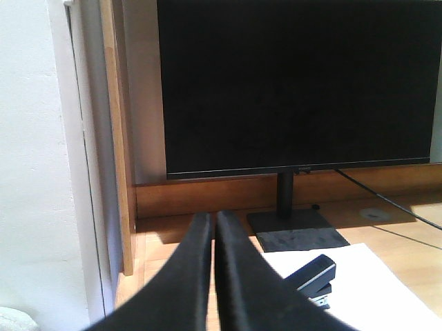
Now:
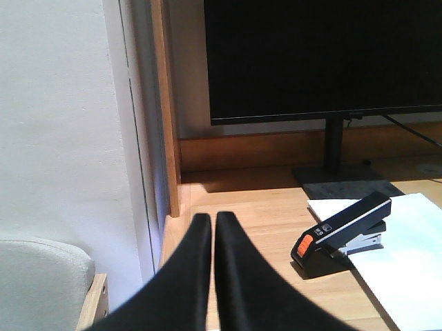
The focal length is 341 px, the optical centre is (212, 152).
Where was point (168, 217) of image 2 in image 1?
[121, 275]
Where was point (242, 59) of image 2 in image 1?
[198, 117]
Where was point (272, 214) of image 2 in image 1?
hidden
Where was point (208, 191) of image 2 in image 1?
[163, 242]
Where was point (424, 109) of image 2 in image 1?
[365, 165]
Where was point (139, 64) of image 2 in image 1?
[93, 114]
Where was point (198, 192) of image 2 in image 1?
[153, 242]
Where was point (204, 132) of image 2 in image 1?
[160, 178]
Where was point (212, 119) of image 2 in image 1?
[169, 172]
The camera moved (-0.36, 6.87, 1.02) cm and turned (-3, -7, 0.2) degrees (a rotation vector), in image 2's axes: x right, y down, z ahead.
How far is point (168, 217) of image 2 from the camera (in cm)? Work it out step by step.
Match in image 1: (121, 275)
Lens distortion: small
With the camera's turn undone = (121, 275) rotated by (3, 7, -0.2) degrees = (166, 253)
Shift in y = 253 - 217 = 36 px
Pixels from centre = 253 - 152 = 101 px
Depth = (focal length * move down - pixels from centre * move ahead) / shift = (341 * 6.87 - 101 * 1.02) / 36 = (2342.67 - 103.02) / 36 = 2239.65 / 36 = 62.2 cm
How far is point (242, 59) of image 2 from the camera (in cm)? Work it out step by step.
Match in image 1: (198, 117)
Lens distortion: small
With the camera's turn undone = (198, 117) rotated by (3, 7, -0.2) degrees = (240, 99)
Shift in y = 99 - 59 = 40 px
Pixels from centre = 99 - 152 = -53 px
Depth = (focal length * move down - pixels from centre * move ahead) / shift = (341 * 6.87 - (-53) * 1.02) / 40 = (2342.67 - (-54.06)) / 40 = 2396.73 / 40 = 59.9 cm
